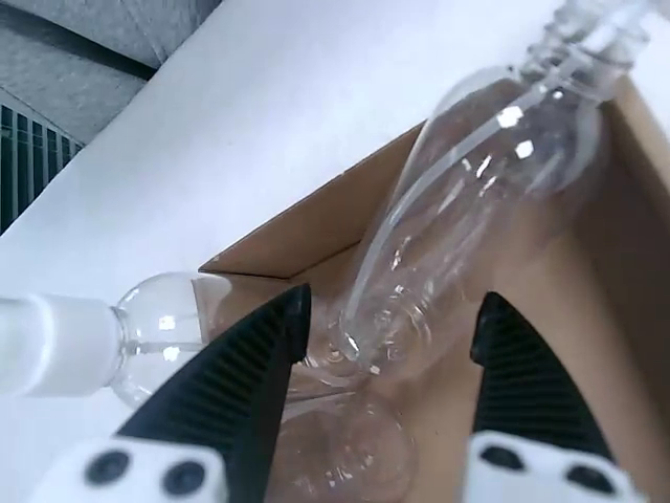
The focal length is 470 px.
The z-distance from the camera to the box near (x=304, y=236) is 187 mm.
Seen from the camera, the spot at (x=414, y=90) lies at a depth of 209 mm.
The spot at (x=387, y=90) is at a depth of 218 mm.
In this image, the depth of the spot at (x=277, y=257) is roughly 197 mm.
The depth of the spot at (x=284, y=189) is 252 mm.
The scene depth at the spot at (x=513, y=344) is 109 mm.
